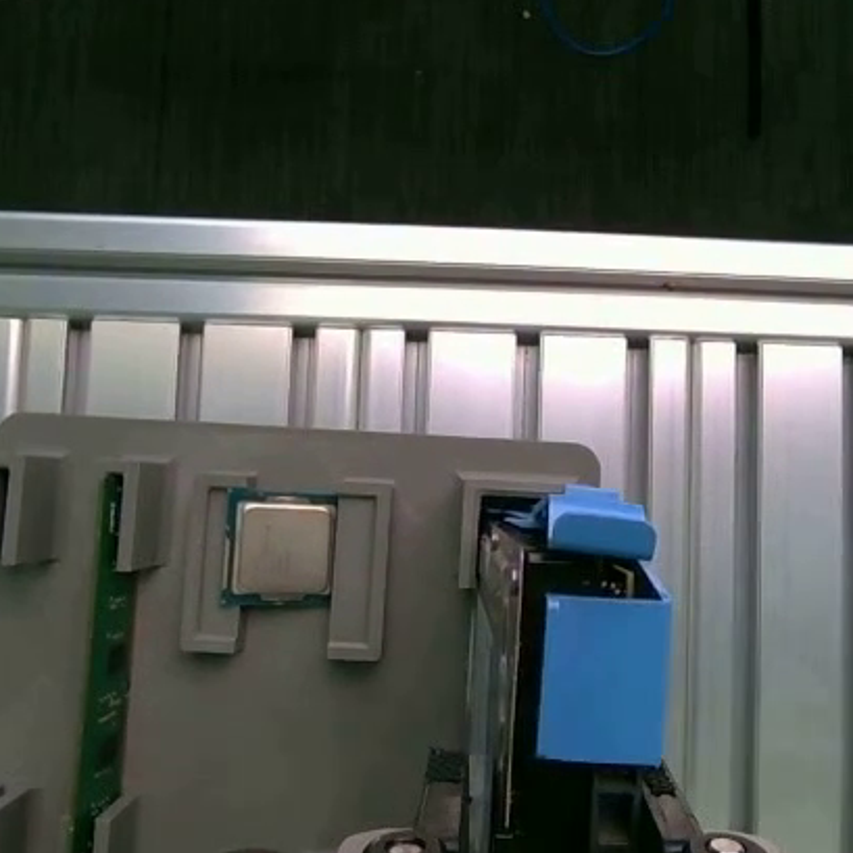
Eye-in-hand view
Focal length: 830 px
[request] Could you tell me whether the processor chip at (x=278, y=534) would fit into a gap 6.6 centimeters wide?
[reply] yes
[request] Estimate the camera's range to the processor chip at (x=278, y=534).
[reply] 26.6 centimeters
